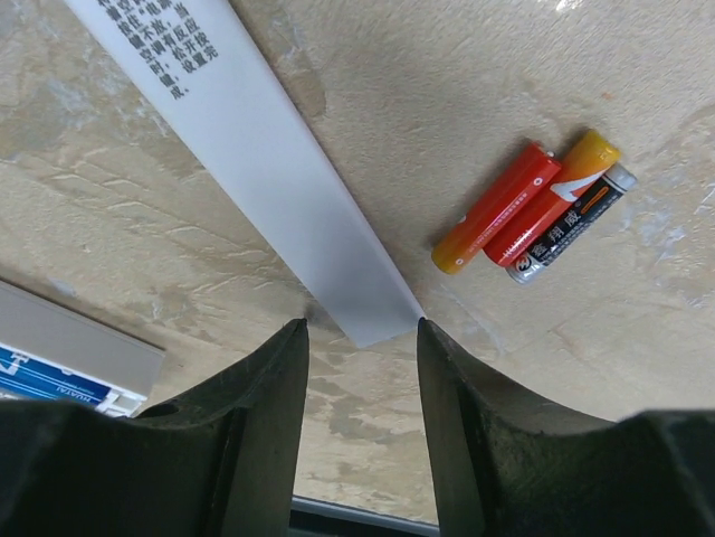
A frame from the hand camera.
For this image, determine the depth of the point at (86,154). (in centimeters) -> ~11.3 cm.
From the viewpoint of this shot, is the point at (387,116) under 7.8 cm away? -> No.
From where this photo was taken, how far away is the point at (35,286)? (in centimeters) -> ~14.2 cm.
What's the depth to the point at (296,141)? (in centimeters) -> ~10.9 cm.
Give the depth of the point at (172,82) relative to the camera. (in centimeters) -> ~9.8 cm.
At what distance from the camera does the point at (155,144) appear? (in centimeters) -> ~11.2 cm.
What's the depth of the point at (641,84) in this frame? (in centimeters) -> ~10.6 cm.
